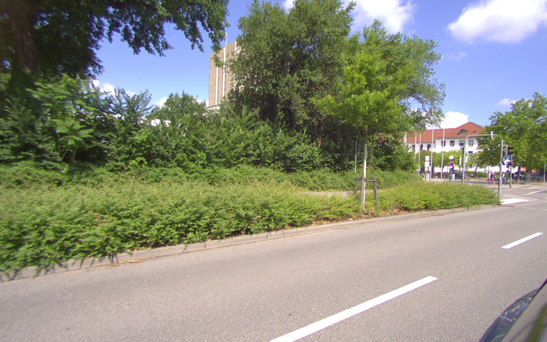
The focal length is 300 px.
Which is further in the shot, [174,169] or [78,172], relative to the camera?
[174,169]

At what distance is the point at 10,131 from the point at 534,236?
49.2ft

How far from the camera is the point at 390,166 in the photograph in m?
22.4

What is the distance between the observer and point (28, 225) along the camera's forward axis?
4053 millimetres

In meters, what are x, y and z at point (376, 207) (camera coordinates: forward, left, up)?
(8.88, -3.10, -1.04)

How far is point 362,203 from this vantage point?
8677 mm

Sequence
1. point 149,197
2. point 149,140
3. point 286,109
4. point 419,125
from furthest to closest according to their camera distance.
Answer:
1. point 419,125
2. point 286,109
3. point 149,140
4. point 149,197

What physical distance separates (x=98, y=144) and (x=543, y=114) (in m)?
54.5

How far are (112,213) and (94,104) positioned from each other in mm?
7011

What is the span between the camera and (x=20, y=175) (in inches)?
342

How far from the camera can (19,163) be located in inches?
346

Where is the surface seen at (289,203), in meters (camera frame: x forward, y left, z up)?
(6.81, -0.37, -0.73)

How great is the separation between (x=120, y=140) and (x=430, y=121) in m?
30.7

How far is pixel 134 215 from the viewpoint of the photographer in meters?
4.83

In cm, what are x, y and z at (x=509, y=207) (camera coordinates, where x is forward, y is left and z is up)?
(1361, -1080, -160)

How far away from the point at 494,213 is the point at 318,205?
27.5ft

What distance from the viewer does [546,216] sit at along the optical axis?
35.2 ft

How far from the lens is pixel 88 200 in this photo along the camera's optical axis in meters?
4.73

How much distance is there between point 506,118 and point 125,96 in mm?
50172

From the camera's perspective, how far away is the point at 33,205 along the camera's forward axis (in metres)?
4.43

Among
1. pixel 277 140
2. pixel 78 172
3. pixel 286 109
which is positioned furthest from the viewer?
pixel 286 109

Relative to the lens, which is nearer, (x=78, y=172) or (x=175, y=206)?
(x=175, y=206)

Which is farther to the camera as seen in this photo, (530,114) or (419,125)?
(530,114)
